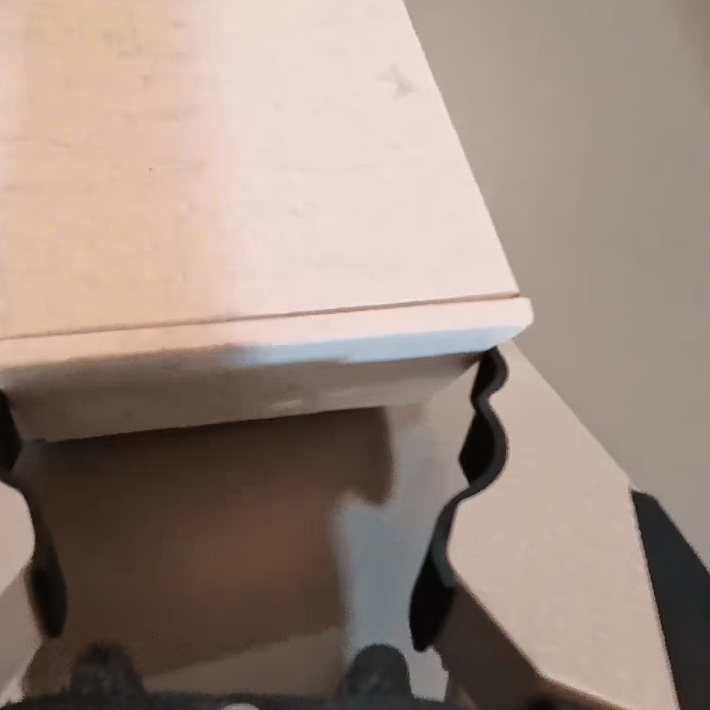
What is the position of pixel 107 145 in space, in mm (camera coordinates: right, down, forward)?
(-52, -44, 106)

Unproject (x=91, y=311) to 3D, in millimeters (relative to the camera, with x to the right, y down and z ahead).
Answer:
(-48, -8, 91)

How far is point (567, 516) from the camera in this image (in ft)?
0.277

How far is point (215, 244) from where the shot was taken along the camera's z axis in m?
0.104

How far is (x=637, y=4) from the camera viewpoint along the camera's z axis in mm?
270

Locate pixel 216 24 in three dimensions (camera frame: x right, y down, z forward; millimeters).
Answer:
(-35, -79, 128)

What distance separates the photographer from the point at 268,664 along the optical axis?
142 mm

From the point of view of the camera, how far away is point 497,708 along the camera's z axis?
70 millimetres

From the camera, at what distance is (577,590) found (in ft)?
0.242

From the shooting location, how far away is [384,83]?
0.135 m

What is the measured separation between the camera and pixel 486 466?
4.02 inches

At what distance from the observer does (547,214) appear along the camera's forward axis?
217 millimetres
